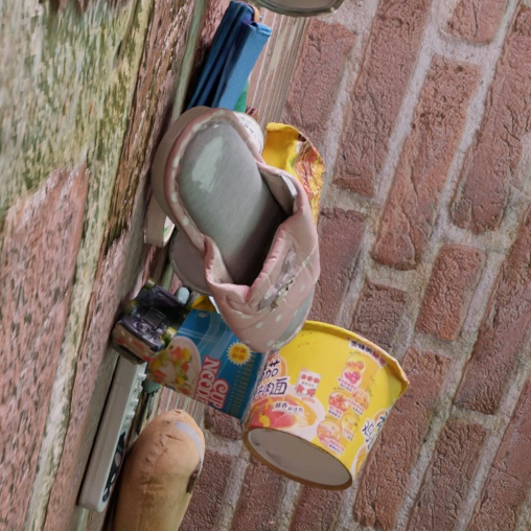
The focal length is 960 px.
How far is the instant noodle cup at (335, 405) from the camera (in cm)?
88.5
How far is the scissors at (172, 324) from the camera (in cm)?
98.7
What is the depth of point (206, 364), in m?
0.822
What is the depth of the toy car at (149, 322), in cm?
70.1
